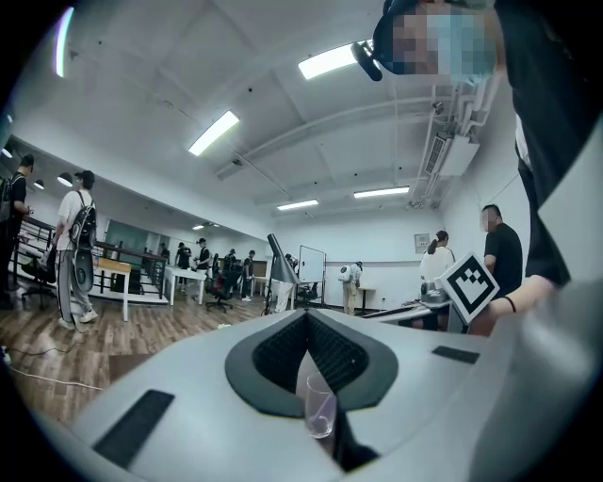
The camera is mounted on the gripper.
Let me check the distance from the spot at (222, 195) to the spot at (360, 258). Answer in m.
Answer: approx. 4.38 m
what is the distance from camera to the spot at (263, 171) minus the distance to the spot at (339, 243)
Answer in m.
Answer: approx. -0.92 m
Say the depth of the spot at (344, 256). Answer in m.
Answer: approx. 4.17 m
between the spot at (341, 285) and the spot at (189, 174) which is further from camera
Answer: the spot at (341, 285)
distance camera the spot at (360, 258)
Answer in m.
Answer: approx. 3.96 m
